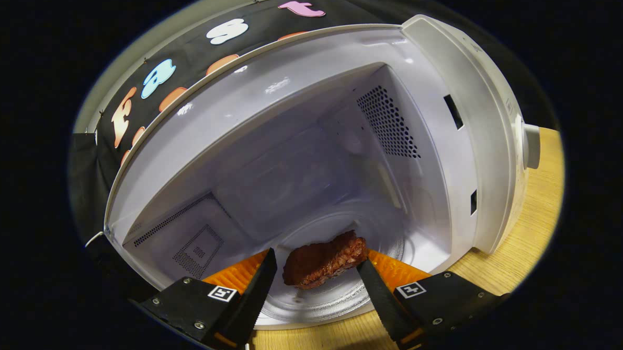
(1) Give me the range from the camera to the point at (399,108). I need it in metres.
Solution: 0.074m
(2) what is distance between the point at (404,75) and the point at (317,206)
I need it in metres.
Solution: 0.304m
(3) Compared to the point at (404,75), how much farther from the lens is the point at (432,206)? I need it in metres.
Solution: 0.041m
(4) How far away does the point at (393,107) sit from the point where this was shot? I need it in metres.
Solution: 0.079m
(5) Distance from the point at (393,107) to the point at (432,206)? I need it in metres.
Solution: 0.085m
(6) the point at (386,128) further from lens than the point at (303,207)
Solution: no
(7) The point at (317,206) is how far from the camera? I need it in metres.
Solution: 0.332m
